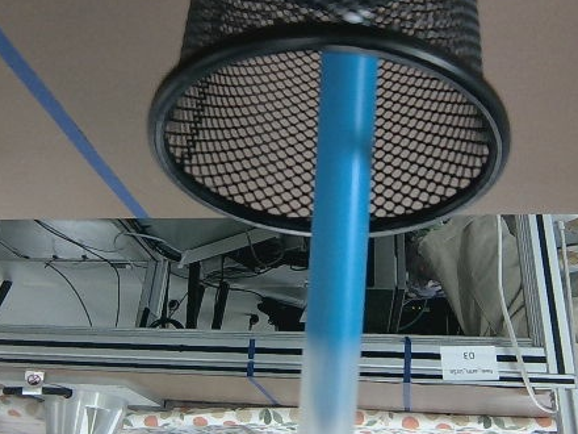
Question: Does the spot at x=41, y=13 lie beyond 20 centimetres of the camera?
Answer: Yes

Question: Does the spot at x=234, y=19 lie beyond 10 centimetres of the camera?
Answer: Yes

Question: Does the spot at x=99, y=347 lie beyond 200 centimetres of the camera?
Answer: No

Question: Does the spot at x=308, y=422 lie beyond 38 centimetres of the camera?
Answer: No

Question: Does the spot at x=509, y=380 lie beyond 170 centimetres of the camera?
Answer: No

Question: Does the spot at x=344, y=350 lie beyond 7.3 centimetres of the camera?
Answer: Yes

